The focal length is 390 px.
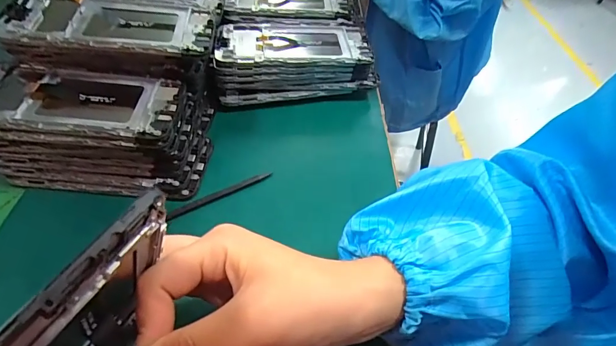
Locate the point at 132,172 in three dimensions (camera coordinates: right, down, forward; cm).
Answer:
(-14.2, -0.1, 31.6)

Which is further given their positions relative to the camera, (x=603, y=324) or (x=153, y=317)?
(x=603, y=324)

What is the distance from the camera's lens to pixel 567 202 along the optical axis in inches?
10.81

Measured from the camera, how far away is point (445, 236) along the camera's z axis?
0.722 ft

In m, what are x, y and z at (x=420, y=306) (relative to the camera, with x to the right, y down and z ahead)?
(0.059, 0.070, 0.203)

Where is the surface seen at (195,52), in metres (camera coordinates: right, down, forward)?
(-0.091, -0.097, 0.316)

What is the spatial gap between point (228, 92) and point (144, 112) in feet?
0.339

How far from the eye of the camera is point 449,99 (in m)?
0.952

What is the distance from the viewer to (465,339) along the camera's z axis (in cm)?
22.7

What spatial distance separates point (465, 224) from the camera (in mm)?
227

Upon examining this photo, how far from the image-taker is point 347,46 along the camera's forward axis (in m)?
0.406

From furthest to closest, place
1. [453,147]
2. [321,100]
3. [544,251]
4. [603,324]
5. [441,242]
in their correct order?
[453,147], [321,100], [603,324], [544,251], [441,242]

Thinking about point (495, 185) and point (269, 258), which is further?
point (495, 185)

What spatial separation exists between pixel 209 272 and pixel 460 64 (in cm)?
81.5

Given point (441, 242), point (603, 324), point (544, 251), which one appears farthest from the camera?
point (603, 324)

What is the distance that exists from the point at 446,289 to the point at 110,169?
264 millimetres

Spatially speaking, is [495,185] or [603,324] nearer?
[495,185]

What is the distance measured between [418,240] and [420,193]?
3.4cm

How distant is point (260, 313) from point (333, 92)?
28.1 centimetres

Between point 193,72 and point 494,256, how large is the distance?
0.941 ft

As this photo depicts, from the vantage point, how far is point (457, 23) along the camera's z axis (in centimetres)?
71.2

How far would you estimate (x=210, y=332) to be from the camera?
6.56 inches

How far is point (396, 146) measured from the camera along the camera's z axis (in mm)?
1479
